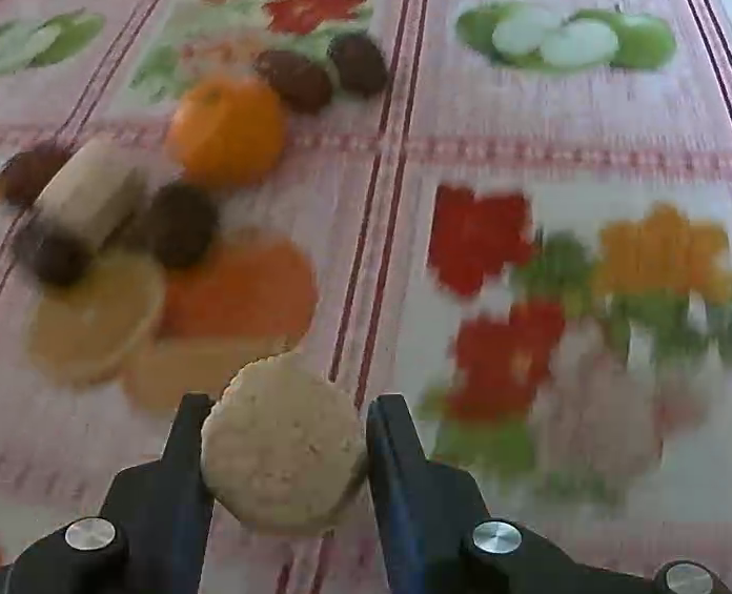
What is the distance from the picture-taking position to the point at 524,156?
193mm

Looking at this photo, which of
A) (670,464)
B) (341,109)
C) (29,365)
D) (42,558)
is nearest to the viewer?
(42,558)

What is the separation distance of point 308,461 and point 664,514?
0.088 meters

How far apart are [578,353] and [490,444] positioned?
0.033 meters

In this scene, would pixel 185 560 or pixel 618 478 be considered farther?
pixel 618 478

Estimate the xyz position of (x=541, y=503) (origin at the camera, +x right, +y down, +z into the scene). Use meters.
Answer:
(0.041, 0.047, 0.139)

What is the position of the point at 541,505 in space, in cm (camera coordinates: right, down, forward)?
(4.1, 4.8, 13.9)

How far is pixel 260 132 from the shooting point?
180 millimetres

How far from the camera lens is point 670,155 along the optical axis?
7.29 inches

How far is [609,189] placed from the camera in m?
0.182

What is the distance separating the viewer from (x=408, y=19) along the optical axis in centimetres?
23.6

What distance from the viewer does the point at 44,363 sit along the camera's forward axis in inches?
6.69

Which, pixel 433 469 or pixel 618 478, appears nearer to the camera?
pixel 433 469

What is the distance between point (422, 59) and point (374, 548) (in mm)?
165

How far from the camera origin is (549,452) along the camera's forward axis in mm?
145

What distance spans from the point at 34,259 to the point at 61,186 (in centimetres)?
2.3

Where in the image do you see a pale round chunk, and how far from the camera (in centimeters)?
(284, 444), 10.1 centimeters

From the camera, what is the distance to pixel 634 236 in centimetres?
17.2
